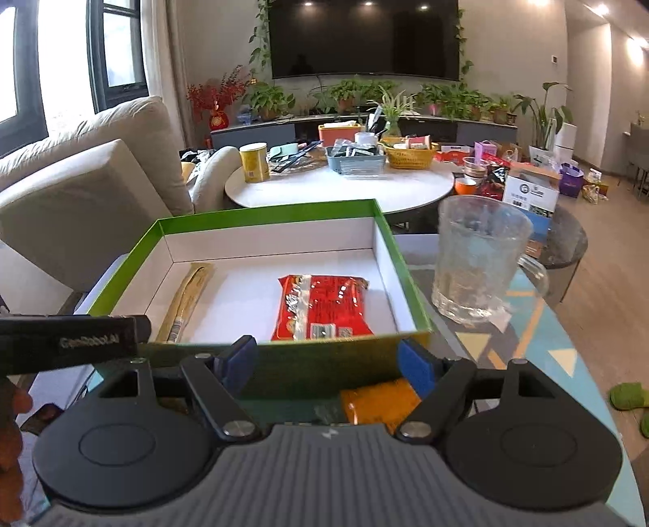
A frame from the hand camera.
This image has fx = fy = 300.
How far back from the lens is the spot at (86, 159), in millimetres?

Approximately 389 millimetres

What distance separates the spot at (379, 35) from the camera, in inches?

Approximately 70.4 inches

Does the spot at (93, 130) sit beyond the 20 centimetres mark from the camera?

Yes

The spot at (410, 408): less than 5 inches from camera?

No

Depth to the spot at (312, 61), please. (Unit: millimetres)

Approximately 1917 millimetres

